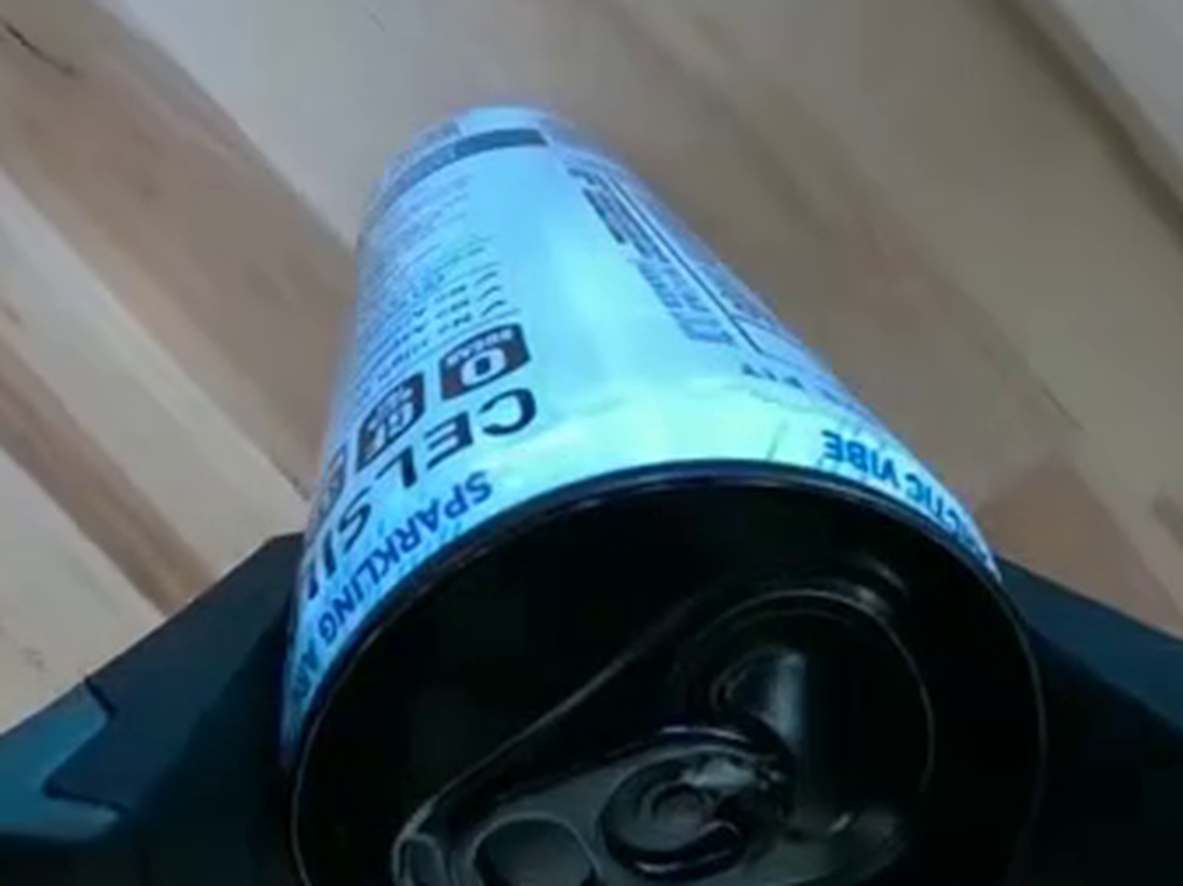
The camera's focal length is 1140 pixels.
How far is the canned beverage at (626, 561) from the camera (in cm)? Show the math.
True span ≈ 4.7 cm
Edge pixels: (307, 558), (996, 565)
Span in pixels = √((996 − 307)² + (565 − 558)²) = 689 px
Depth = focal length × true span / span in pixels = 1140 × 4.7 / 689 = 7.8 cm
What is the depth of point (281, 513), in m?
0.245
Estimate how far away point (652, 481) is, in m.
0.071
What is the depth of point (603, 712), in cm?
7.5
